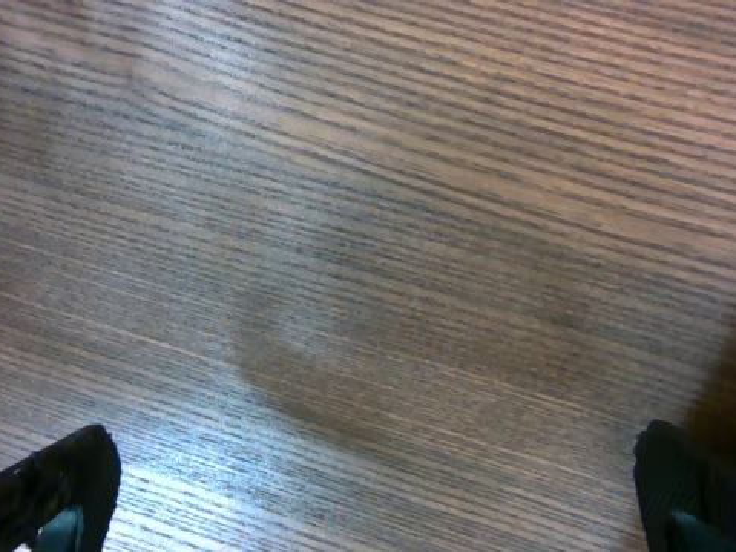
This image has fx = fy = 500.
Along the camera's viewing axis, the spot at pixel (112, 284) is 0.131 meters out.
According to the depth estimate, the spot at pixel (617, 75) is 0.108 meters from the camera.
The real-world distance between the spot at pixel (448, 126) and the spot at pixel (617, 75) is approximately 0.038 meters.
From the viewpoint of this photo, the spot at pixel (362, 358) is 0.121 meters away.
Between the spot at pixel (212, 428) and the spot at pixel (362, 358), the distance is 0.044 meters.
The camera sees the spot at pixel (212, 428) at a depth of 0.129 meters.
